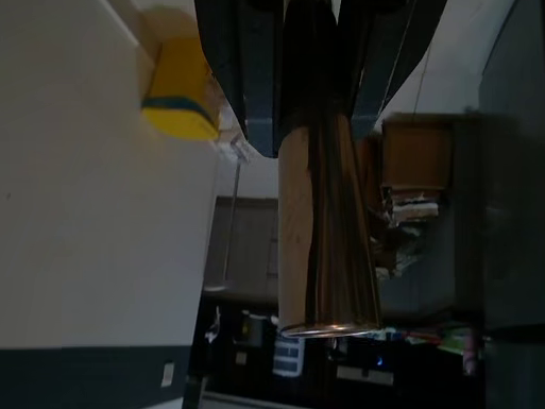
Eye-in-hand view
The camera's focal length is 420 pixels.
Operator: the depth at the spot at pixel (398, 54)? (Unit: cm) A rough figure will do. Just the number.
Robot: 7
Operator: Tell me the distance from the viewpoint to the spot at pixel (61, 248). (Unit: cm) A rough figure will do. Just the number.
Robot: 89
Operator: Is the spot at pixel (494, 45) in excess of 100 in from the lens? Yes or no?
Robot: no
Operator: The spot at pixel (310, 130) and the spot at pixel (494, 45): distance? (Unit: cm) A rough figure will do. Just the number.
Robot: 120
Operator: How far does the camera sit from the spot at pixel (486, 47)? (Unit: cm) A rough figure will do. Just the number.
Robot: 108
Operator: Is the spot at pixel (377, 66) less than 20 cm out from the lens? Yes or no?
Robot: yes
